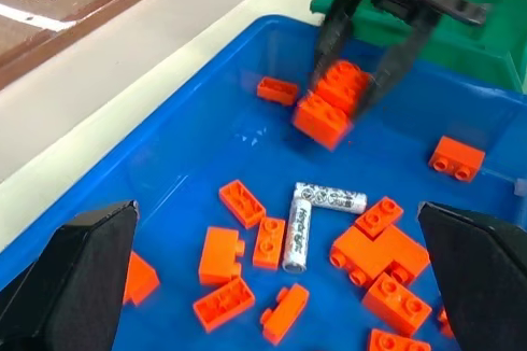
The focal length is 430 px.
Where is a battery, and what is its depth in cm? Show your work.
Pixel: (335, 198)
Opposite edges: (295, 191), (366, 204)
Span in the image = sqrt((366 - 295)^2 + (204 - 191)^2) = 72 px
Real span ≈ 4.4 cm
Depth = focal length * real span / span in the image = 430 * 4.4 / 72 = 26.3 cm
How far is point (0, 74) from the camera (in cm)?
33.0
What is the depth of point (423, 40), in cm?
23.6
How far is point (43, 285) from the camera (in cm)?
6.4
